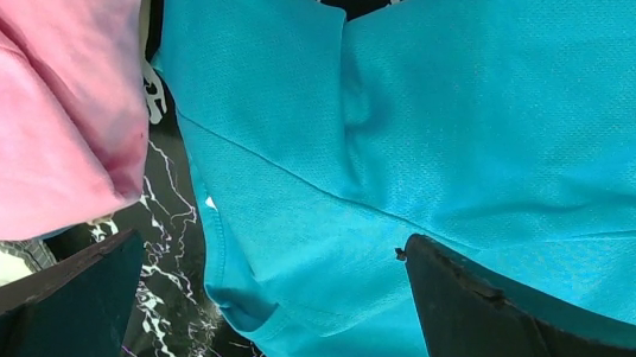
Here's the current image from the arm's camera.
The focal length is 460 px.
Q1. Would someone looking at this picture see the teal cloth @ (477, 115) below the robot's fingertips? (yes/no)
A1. No.

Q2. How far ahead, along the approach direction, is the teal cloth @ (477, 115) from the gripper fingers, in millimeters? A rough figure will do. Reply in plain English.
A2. The approach depth from the fingertips to the teal cloth is about 59 mm.

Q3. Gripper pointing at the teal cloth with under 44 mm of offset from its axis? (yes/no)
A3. No.

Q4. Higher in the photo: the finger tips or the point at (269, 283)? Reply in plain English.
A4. In the photo, the finger tips appear higher than the point at (269, 283).

